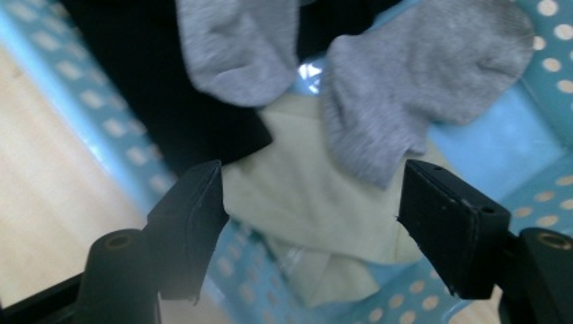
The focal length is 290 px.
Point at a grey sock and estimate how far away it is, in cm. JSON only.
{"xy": [425, 70], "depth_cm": 17.7}
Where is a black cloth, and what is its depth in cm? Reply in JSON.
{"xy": [203, 131], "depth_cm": 15.9}
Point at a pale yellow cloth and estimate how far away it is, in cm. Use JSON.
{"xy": [320, 212], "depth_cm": 18.2}
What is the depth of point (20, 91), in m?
0.19
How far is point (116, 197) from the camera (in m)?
0.20
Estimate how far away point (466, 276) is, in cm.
6.9
